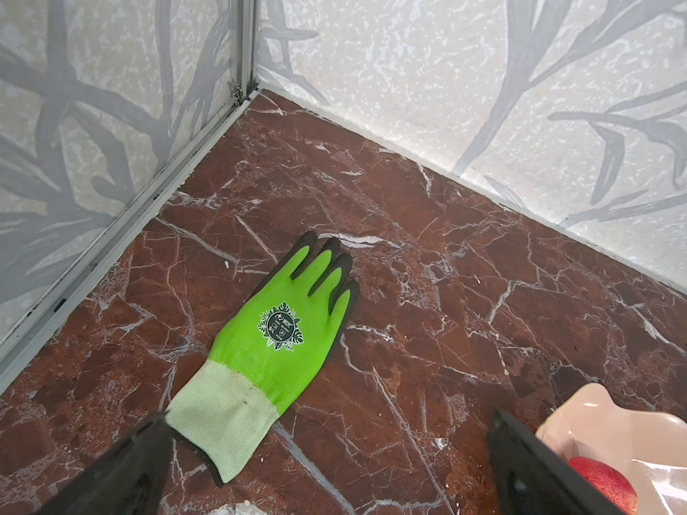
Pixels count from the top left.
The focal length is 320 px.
The red fruit @ x=604, y=478 stays put; if you carried the green glove there, would you move it right or left across the image? Return JSON.
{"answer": "right"}

The fruit bowl @ x=643, y=442 stays put; if you carried the green glove there, would you move it right or left across the image? Return JSON.
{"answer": "right"}

The fruit bowl @ x=643, y=442 is the goal: which vertical direction on screen gets the green glove there? Return JSON.
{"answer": "down"}

Image-space vertical direction needed to move the green glove onto the red fruit @ x=604, y=478: up or down? Return JSON.
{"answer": "down"}

